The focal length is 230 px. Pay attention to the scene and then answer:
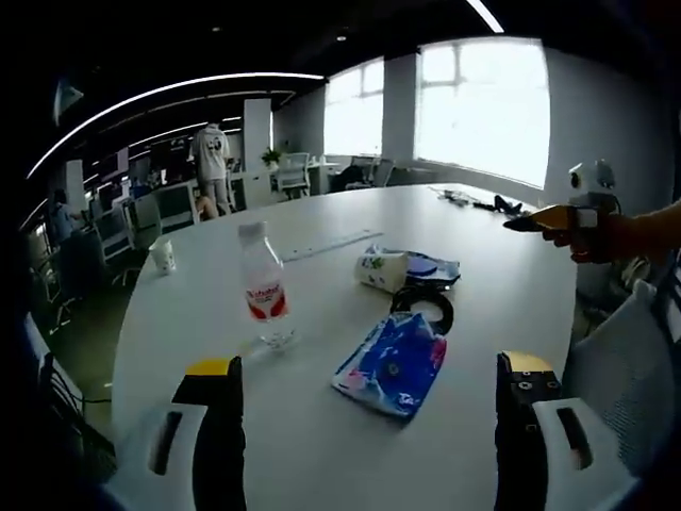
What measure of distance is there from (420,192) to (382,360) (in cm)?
124.6

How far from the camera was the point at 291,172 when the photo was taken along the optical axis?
9.728ft

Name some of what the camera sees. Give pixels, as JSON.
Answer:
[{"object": "black coil", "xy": [422, 310]}]

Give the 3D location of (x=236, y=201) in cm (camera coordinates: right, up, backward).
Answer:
(-172.0, 83.2, -267.6)

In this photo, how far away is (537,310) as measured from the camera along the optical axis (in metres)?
0.344

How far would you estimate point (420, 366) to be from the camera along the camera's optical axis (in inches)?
9.81

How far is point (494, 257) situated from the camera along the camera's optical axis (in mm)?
550

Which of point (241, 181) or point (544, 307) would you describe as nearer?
point (544, 307)

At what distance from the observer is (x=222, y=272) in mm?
455

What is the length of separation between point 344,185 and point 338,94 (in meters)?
2.304

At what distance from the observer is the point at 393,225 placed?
0.739m

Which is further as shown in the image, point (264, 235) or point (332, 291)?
point (332, 291)

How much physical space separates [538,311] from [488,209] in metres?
0.873

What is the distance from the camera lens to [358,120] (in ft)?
10.721

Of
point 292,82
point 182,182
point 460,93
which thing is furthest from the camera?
point 292,82

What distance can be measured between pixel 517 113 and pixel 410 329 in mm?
2551

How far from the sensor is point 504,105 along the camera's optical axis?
157.9cm

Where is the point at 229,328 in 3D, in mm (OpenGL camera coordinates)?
(-213, -106, -306)
